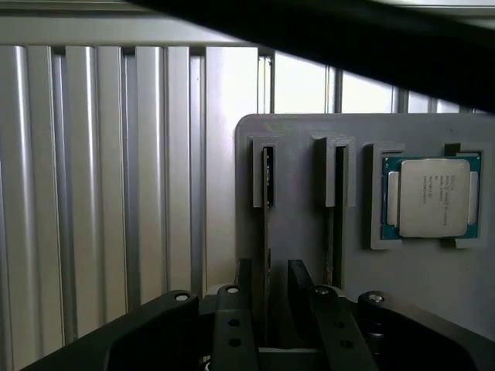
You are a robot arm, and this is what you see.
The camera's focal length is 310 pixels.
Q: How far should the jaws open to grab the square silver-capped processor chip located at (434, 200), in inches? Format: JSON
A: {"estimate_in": 1.5}
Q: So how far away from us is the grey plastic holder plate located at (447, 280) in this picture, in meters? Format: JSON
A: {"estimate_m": 0.179}
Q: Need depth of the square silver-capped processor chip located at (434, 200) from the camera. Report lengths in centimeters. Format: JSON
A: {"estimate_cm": 16.1}
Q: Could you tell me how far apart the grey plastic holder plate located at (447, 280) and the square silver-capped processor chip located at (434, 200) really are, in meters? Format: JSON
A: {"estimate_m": 0.055}
